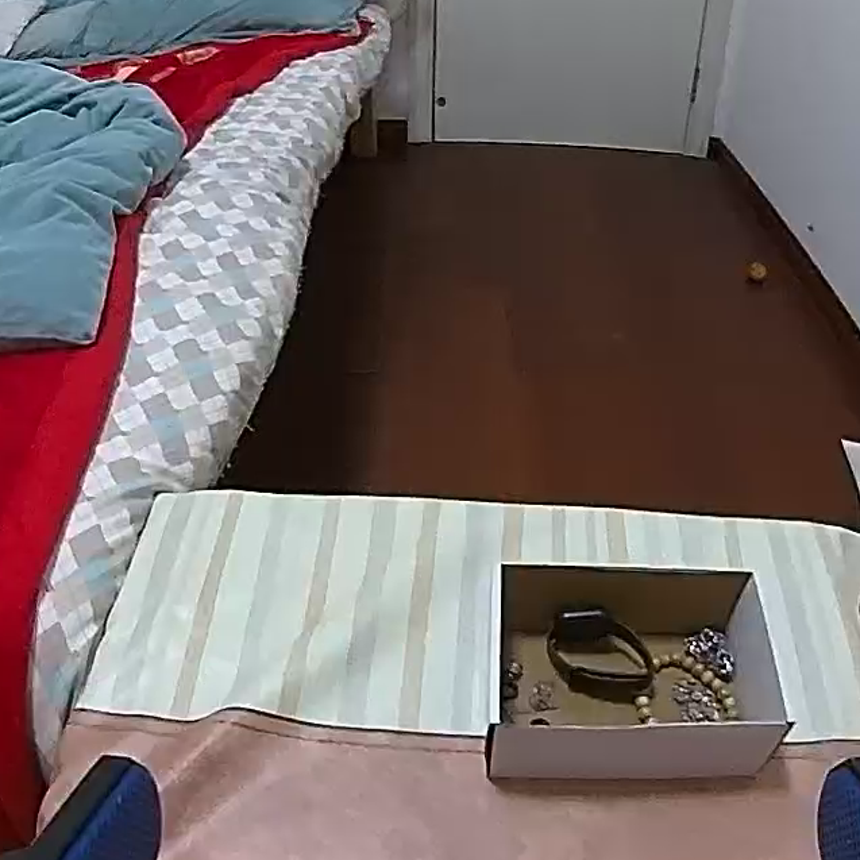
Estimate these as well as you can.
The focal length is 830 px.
[request] Width of the cardboard box located at <594, 737> please. A rough figure will do.
[reply] Approximately 17 centimeters.
[request] What's the spatial distance between the striped cloth located at <309, 609> and the cardboard box located at <594, 737>? A rough figure will do.
[reply] About 23 centimeters, straight-line.
[request] Which is closer: the cardboard box located at <594, 737>, the striped cloth located at <309, 609>?
[reply] It's the cardboard box.
